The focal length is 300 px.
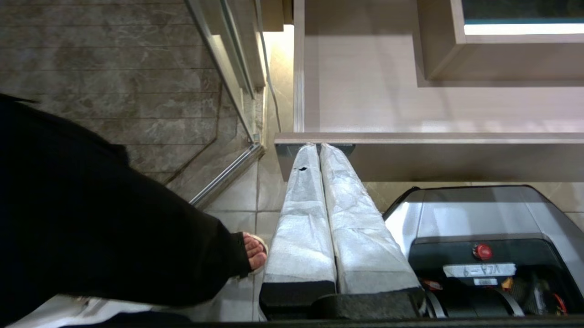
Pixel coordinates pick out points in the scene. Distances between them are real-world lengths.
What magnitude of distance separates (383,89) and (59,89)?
0.819 m

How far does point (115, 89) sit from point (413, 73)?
0.723 meters

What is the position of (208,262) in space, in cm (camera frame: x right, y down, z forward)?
(-13.5, 15.9, 48.8)

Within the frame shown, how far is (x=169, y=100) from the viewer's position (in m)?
0.768

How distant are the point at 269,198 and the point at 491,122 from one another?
47.7cm

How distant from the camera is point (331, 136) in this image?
32.4 cm

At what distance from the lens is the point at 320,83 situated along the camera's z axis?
53.4cm

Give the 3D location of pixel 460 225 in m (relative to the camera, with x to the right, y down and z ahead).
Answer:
(0.281, 0.098, 0.484)

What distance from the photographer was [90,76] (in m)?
0.787

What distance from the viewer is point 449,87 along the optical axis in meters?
0.527

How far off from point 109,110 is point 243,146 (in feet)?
1.205

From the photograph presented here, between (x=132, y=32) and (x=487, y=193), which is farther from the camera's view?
(x=132, y=32)

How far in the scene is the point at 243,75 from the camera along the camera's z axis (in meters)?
0.636

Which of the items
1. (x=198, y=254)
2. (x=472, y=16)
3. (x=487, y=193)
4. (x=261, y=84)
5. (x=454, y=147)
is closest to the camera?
(x=454, y=147)

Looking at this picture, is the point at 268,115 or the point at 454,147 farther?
the point at 268,115

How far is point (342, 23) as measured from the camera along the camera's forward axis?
1.836ft

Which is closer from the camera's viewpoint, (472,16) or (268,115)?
(472,16)

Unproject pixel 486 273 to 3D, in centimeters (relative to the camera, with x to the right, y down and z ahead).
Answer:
(31.5, 17.2, 46.8)

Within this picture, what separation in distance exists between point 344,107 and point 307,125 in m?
0.074

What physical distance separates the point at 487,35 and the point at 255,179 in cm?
52.9

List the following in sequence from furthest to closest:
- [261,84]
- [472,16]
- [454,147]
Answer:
1. [261,84]
2. [472,16]
3. [454,147]

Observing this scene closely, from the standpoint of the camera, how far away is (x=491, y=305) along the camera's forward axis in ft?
1.568

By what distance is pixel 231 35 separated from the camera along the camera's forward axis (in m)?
0.509
